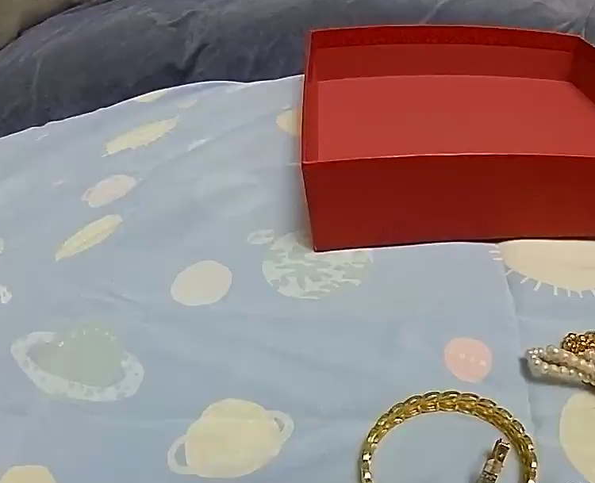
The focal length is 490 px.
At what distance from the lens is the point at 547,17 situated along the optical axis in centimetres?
73.7

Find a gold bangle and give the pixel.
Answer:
(449, 468)

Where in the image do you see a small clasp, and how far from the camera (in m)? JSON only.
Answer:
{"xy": [489, 472], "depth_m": 0.132}

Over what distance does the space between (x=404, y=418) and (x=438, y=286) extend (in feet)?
0.229

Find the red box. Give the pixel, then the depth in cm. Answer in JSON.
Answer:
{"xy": [515, 201], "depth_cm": 21.6}

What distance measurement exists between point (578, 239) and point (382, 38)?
244mm

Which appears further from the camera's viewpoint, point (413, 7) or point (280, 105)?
point (413, 7)

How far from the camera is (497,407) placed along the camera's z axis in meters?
0.157

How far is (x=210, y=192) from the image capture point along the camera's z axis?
291 mm

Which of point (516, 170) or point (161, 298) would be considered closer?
point (516, 170)

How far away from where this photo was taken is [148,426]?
0.171 m

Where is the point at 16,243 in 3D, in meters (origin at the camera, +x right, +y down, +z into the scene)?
(-0.186, -0.009, 0.289)

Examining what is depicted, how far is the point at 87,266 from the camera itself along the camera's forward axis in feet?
0.832

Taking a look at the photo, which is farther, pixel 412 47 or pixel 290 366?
pixel 412 47

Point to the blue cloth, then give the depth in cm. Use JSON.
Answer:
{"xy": [39, 320], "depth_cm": 22.6}

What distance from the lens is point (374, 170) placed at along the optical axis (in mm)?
209

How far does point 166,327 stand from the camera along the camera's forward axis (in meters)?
0.211

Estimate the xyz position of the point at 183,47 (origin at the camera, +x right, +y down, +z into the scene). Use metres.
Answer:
(-0.208, -0.356, 0.826)

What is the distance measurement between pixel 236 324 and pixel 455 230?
4.37 inches

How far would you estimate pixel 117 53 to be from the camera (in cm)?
83.7

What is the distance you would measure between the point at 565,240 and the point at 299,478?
7.02 inches
